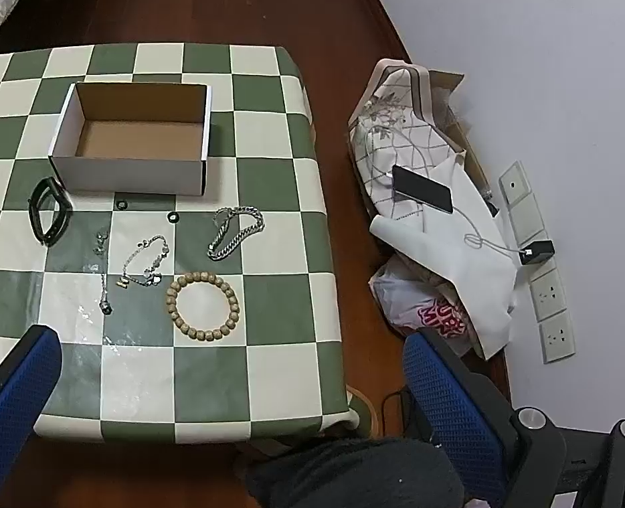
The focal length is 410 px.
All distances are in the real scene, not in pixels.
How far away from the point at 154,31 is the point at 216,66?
0.865m

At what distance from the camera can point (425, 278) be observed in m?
0.848

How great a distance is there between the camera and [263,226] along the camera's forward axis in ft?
1.608

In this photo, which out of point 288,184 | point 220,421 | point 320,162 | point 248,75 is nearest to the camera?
point 220,421

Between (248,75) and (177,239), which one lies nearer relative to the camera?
(177,239)

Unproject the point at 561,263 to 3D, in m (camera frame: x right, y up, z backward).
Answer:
(0.533, -0.033, -0.762)

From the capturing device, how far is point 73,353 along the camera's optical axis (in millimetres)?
375

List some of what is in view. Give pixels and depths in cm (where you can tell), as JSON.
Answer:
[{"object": "phone", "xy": [421, 186], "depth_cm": 90.1}, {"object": "open white cardboard box", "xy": [126, 176], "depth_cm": 43.2}, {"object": "thin pendant chain", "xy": [104, 282]}, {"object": "green-and-white checkered table", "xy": [282, 360], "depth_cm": 43.6}, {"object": "wooden bead bracelet", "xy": [202, 307]}, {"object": "thin charm bracelet", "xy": [147, 260]}]

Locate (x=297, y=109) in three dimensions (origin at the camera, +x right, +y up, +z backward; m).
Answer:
(-0.018, 0.212, -0.586)

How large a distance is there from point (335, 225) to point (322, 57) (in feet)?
2.185

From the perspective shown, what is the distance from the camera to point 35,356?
0.082 meters

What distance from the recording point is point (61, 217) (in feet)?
1.366

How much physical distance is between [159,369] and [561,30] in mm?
945

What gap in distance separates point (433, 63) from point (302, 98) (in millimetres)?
801

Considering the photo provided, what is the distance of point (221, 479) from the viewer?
2.471 ft

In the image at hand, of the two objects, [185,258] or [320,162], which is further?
[320,162]

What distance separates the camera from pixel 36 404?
8.0 centimetres

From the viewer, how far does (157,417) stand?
37.6 centimetres
